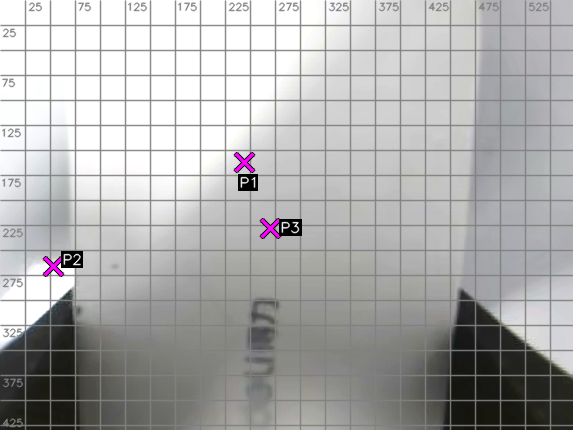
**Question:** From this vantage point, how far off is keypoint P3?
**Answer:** Approximately 9.3 cm.

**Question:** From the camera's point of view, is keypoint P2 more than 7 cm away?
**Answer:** Yep.

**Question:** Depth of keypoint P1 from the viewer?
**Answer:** Depth: 9.1 cm.

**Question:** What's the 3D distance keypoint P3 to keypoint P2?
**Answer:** My estimate is 7.3 cm.

